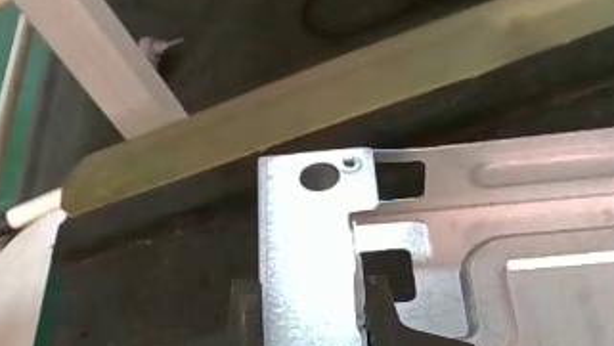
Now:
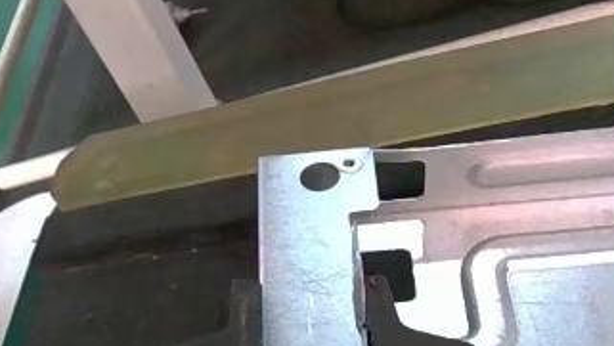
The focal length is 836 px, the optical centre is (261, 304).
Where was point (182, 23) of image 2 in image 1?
[161, 55]
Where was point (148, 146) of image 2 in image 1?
[136, 156]
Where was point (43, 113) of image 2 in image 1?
[43, 155]
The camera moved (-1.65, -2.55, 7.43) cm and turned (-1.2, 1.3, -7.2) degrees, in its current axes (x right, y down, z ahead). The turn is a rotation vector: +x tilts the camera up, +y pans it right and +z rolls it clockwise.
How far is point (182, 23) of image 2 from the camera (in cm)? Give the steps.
Match in image 1: (161, 55)
Lens distortion: small
With the camera's turn undone = (161, 55) rotated by (1.2, -1.3, 7.2) degrees = (174, 23)
Shift in x = 174 - 182 = -8 px, too small to triangulate
Depth: about 113.2 cm
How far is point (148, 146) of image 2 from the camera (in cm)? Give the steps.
Match in image 1: (136, 156)
Lens distortion: small
With the camera's turn undone = (136, 156) rotated by (1.2, -1.3, 7.2) degrees = (137, 122)
Shift in y = 122 - 146 = -24 px
Pixels from centre = 122 - 304 = -182 px
Depth = (focal length * move down - pixels from centre * move ahead) / shift = (836 * (-2.55) - (-182) * 7.43) / (-24) = (-2131.8 - (-1352.26)) / (-24) = -779.54 / (-24) = 32.5 cm
